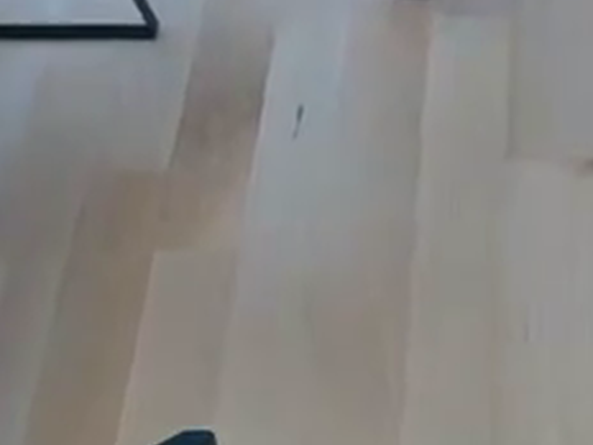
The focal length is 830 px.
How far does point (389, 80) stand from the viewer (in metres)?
0.484

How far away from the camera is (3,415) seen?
433 mm

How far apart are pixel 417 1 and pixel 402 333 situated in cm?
21.4

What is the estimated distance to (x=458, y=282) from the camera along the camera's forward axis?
0.413 metres

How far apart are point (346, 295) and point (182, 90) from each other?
171 millimetres

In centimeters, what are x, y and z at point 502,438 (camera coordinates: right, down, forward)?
(9.6, 10.0, 36.9)

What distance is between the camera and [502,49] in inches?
18.84

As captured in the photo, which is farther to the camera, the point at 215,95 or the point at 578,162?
the point at 215,95

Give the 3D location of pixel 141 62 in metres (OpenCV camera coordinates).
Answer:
(-0.091, -0.095, 0.531)

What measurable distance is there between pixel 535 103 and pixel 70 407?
11.60 inches

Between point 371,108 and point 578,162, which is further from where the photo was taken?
point 371,108

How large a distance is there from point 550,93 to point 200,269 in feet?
0.705

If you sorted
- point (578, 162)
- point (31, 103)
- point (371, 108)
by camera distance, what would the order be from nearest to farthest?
point (578, 162)
point (371, 108)
point (31, 103)

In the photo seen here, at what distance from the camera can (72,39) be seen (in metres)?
0.551

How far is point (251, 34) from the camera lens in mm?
523

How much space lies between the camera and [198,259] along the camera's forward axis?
0.453m

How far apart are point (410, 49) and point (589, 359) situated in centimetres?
21.3

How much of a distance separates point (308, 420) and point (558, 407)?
12.0cm

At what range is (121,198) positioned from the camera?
48.4 cm

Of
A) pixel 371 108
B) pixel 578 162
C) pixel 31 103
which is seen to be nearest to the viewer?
pixel 578 162

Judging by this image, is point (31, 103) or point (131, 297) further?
point (31, 103)

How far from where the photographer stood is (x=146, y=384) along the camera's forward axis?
0.424 meters

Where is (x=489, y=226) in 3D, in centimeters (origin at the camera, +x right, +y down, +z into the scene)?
(10.1, 0.2, 42.4)
